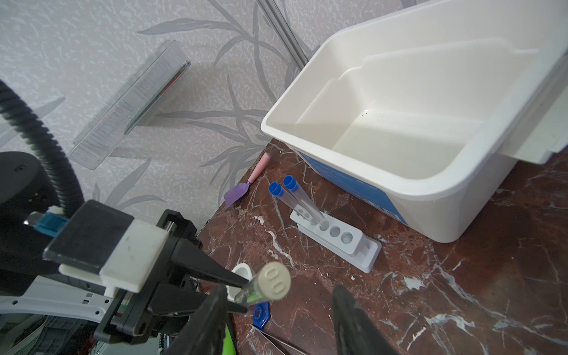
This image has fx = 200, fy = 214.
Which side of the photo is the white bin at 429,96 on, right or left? Right.
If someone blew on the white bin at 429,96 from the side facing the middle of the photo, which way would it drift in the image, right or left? Right.
